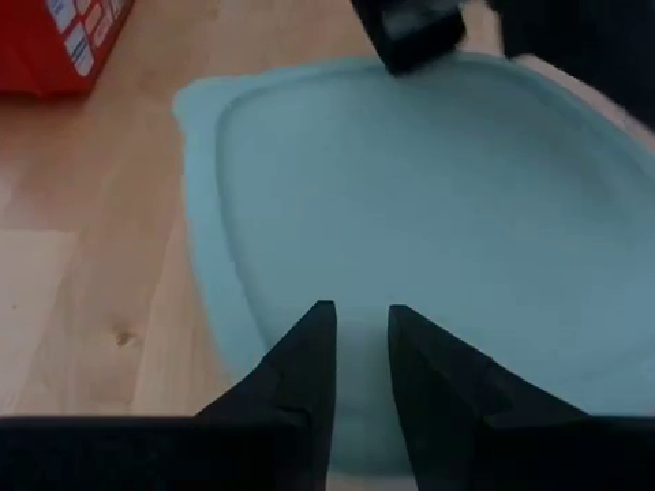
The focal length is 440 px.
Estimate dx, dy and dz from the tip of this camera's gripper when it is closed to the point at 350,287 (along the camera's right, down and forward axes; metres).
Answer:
(-0.002, -0.007, 0.025)

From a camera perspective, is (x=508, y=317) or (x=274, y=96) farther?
(x=274, y=96)

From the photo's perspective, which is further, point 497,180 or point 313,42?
point 313,42

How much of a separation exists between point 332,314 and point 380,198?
0.065 m

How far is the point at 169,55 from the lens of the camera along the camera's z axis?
1.021 ft

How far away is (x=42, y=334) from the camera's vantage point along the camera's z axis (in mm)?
181

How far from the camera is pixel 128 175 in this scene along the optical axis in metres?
0.239

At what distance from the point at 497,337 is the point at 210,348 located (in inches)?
4.43

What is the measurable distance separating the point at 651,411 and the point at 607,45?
3.88 inches

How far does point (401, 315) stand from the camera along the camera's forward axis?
99mm

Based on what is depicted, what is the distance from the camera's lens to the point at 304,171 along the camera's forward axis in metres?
0.158

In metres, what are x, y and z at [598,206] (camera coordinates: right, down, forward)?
(0.093, -0.013, 0.151)

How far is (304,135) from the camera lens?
16.5 cm

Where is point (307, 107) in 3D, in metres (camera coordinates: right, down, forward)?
(-0.008, -0.054, 0.172)

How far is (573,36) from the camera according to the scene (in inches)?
5.49

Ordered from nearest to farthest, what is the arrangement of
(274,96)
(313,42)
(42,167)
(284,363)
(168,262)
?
1. (284,363)
2. (274,96)
3. (168,262)
4. (42,167)
5. (313,42)

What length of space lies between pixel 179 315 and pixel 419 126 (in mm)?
127

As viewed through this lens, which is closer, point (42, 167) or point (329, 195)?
point (329, 195)

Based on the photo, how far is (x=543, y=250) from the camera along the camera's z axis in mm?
144

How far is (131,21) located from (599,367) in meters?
0.373

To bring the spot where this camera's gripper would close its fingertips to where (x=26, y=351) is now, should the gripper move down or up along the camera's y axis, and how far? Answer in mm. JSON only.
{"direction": "down", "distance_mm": 23}

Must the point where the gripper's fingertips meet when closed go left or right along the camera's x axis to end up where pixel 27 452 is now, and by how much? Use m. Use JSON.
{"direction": "left", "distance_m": 0.033}

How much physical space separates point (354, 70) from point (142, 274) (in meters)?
0.130

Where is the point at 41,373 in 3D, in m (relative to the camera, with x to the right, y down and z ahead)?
(-0.114, 0.051, 0.172)

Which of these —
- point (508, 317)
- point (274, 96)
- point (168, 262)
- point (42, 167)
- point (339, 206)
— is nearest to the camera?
point (508, 317)

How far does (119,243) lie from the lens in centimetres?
21.2

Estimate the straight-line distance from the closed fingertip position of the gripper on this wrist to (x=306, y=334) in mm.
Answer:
27
